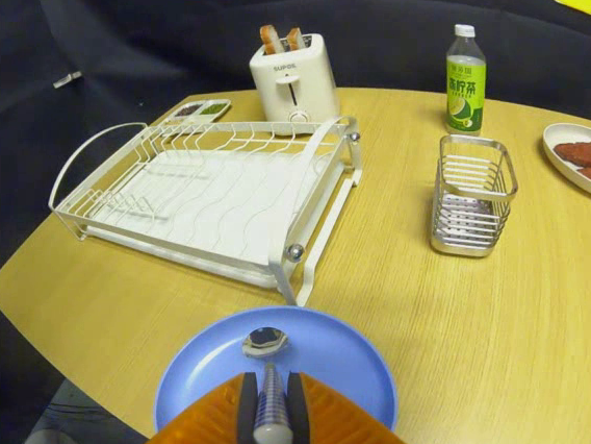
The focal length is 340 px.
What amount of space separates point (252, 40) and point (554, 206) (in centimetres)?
77.0

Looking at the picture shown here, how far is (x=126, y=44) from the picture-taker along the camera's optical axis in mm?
819

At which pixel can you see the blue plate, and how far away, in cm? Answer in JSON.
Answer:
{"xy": [331, 355], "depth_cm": 24.6}

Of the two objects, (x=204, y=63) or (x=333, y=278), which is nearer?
(x=333, y=278)

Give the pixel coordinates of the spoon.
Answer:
(271,376)

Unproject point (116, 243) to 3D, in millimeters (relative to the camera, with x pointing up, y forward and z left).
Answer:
(-32, 444, 259)

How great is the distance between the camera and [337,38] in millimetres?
679

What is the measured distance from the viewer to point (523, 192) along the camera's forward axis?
0.367 meters

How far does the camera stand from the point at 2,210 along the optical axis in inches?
29.07

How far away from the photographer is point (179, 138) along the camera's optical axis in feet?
2.141

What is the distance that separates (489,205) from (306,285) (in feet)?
0.694

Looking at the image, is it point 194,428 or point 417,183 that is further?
point 417,183

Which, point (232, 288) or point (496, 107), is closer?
point (232, 288)

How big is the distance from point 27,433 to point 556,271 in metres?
1.782

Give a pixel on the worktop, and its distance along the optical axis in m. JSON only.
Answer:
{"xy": [539, 346], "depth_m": 0.217}

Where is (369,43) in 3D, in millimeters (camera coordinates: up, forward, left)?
(469, 666, -174)

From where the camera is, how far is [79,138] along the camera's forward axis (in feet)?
2.990

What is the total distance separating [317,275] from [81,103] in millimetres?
1033

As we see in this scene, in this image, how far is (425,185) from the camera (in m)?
0.413

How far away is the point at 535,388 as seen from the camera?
190 mm
